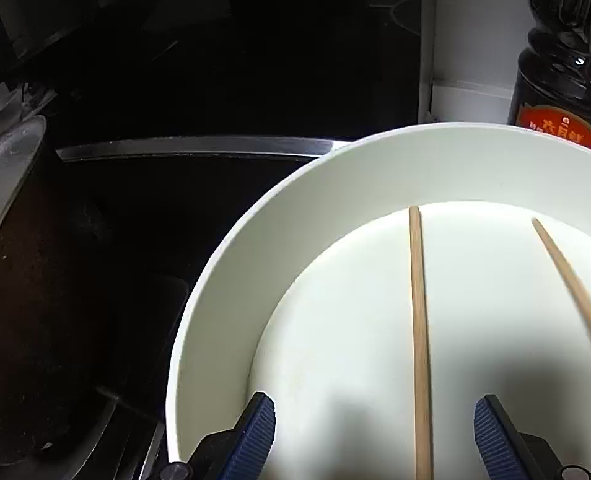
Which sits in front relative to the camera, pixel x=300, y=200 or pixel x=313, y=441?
Pixel x=313, y=441.
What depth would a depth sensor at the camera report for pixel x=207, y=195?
33.4 cm.
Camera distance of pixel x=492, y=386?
15.7 cm.
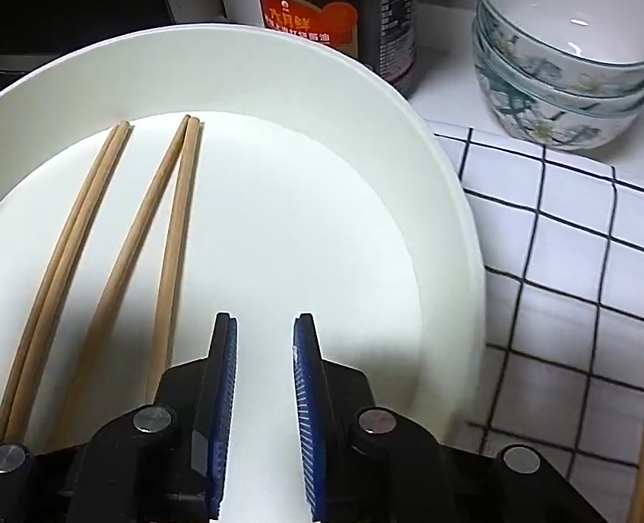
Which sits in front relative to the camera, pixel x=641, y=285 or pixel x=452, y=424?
Pixel x=452, y=424.
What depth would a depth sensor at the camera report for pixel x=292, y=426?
17.8 cm.
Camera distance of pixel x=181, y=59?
23.5 cm.
